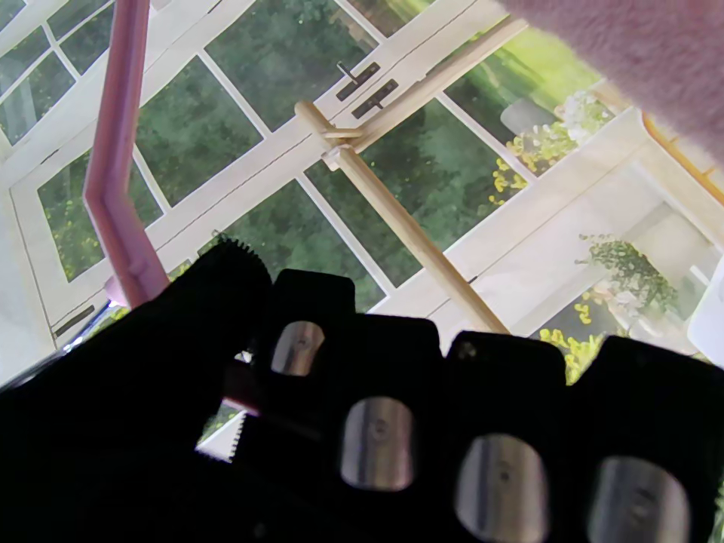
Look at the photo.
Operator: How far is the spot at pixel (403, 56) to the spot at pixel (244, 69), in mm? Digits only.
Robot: 237
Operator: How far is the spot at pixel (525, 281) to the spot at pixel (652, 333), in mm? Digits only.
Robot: 141
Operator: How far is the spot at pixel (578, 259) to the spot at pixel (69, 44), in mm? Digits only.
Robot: 883
